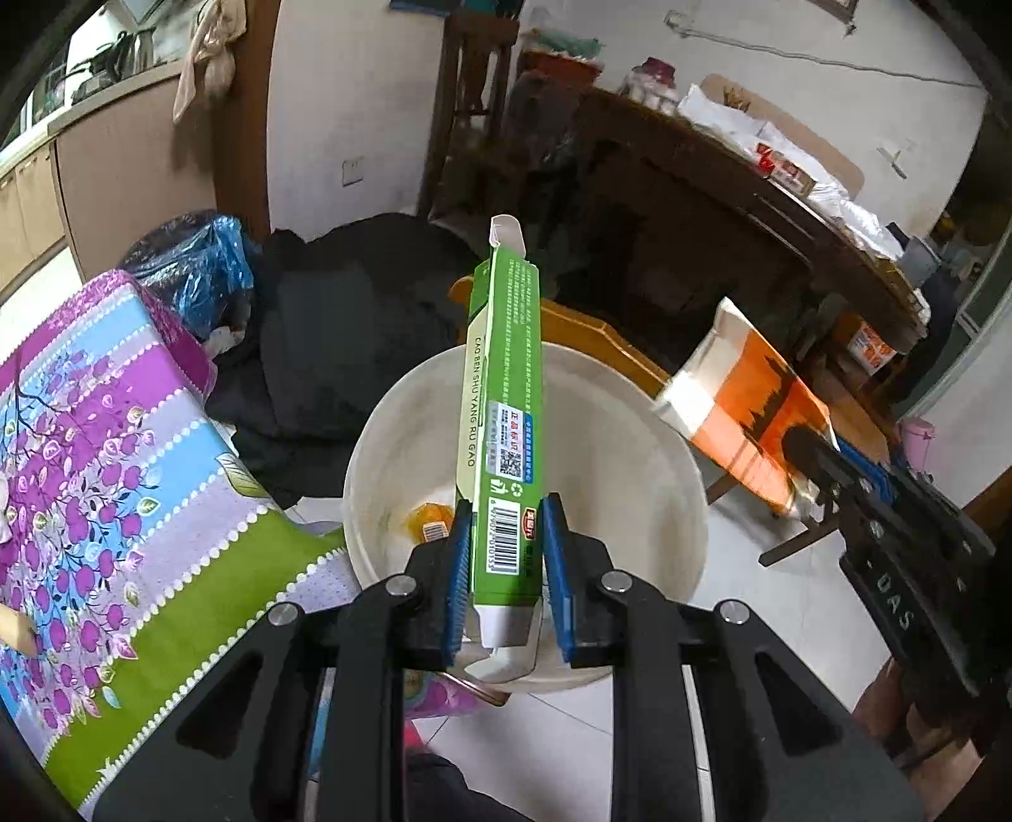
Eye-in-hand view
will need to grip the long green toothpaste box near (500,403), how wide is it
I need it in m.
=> That'd be about 0.028 metres.
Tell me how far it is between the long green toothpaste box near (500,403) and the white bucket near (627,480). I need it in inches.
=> Looks like 9.0 inches.
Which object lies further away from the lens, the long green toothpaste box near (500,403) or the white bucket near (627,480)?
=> The more distant is the white bucket.
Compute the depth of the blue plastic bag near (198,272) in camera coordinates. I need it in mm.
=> It's about 605 millimetres away.
